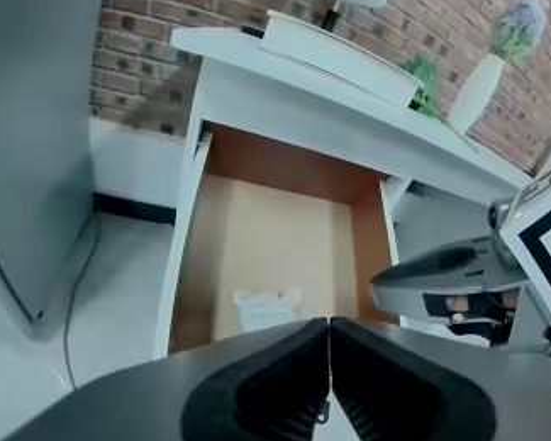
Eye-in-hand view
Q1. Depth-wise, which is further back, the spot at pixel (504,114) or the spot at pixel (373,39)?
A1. The spot at pixel (504,114).

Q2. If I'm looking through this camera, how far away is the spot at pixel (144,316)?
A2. 745 mm.

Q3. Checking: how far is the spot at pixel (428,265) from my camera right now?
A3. 202 mm.

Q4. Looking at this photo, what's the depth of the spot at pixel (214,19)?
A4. 619 mm.

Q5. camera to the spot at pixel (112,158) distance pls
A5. 840 mm.

